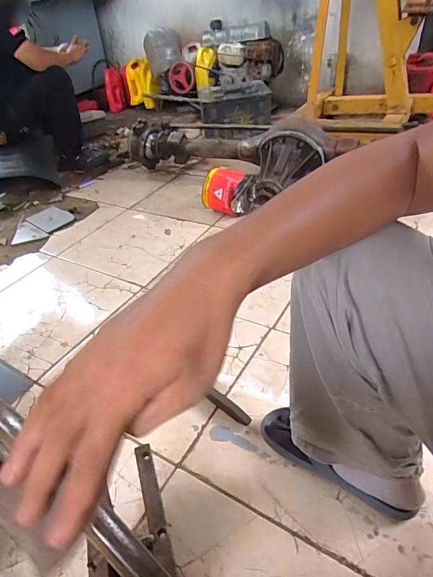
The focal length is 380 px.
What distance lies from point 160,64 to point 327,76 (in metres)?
1.071

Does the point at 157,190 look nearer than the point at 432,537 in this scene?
No

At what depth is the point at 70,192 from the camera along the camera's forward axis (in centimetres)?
171.1

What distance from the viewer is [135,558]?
198 millimetres

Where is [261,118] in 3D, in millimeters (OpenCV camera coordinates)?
(232, -932, 2124)

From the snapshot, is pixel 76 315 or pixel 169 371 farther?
pixel 76 315

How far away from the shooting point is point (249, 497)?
0.620 metres

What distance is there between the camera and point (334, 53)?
7.193ft

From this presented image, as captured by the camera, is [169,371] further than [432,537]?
No

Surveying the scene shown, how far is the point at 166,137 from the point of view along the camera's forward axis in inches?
67.06

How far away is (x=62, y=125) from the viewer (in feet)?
6.034

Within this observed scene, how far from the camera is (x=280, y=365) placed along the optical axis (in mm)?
839

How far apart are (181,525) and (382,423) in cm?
35.6

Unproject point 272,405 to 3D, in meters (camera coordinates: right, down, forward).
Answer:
(0.106, 0.234, 0.761)

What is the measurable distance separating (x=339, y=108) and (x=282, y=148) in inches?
32.76

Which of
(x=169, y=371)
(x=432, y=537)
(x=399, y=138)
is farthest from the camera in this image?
(x=432, y=537)

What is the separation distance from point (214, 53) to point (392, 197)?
97.37 inches

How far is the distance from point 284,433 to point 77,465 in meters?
0.539

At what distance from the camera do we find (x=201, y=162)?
189.6cm

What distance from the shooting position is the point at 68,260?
50.28 inches

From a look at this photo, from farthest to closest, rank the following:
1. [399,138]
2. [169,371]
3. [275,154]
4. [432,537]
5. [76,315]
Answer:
[275,154]
[76,315]
[432,537]
[399,138]
[169,371]

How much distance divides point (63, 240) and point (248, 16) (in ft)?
6.278

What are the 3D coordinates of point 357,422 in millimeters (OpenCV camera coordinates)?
(162, 158, 458)
